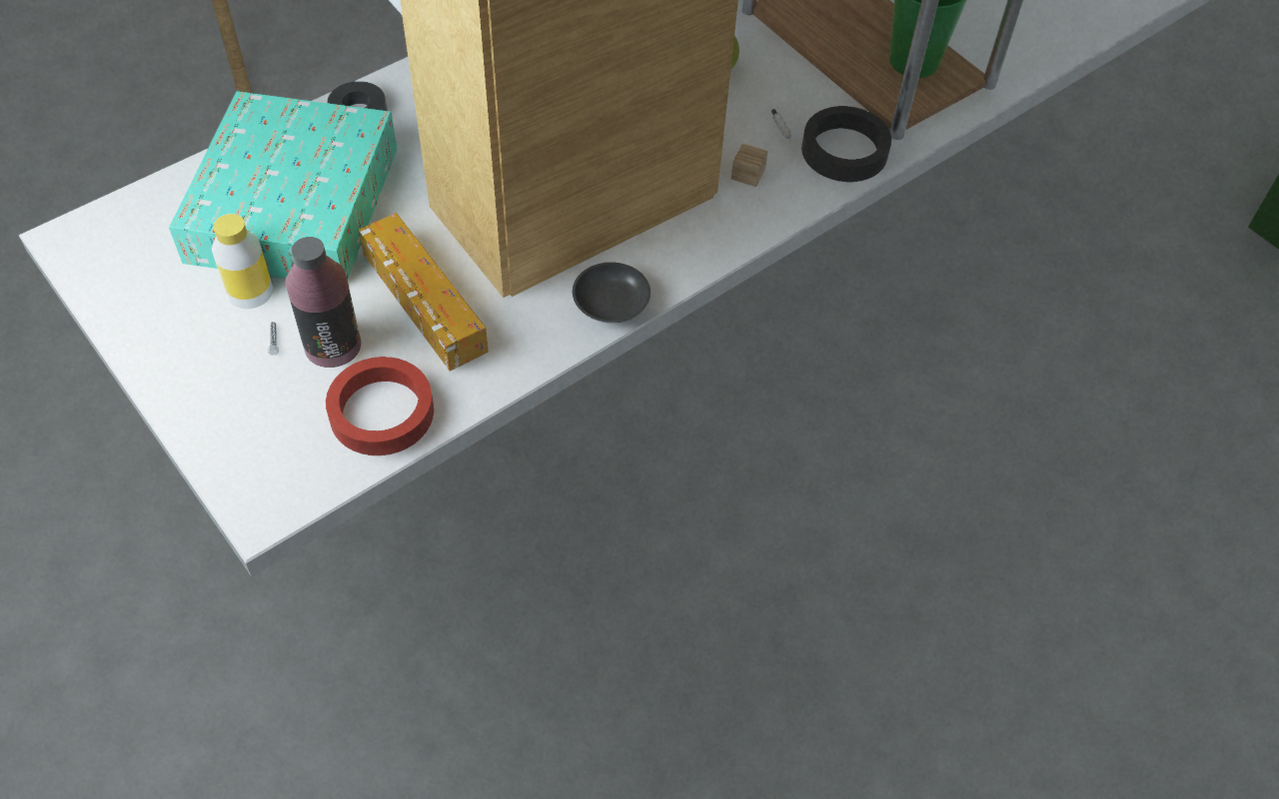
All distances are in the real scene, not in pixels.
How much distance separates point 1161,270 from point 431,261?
65.86 inches

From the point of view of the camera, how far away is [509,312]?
138.6 centimetres

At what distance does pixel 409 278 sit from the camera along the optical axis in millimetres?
1355

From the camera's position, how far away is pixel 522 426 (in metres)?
2.272

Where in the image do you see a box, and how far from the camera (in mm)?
(424, 292), 1345 mm

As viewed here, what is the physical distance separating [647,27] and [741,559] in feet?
3.603

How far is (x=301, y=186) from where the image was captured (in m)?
1.403

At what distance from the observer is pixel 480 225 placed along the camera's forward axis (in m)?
1.351

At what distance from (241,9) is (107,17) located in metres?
0.282

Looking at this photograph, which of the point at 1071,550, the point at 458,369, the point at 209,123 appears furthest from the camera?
the point at 209,123

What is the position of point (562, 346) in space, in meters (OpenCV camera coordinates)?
(-0.079, -0.055, 1.362)

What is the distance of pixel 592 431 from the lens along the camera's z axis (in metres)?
2.270

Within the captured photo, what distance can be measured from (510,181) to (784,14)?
57.3 centimetres

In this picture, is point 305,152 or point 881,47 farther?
point 881,47

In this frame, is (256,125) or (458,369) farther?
(256,125)

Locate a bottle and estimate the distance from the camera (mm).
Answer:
(322,305), 1259 mm

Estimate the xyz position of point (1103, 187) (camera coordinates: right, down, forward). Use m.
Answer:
(0.924, -0.423, 2.650)

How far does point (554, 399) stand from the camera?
7.573ft

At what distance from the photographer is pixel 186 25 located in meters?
2.855
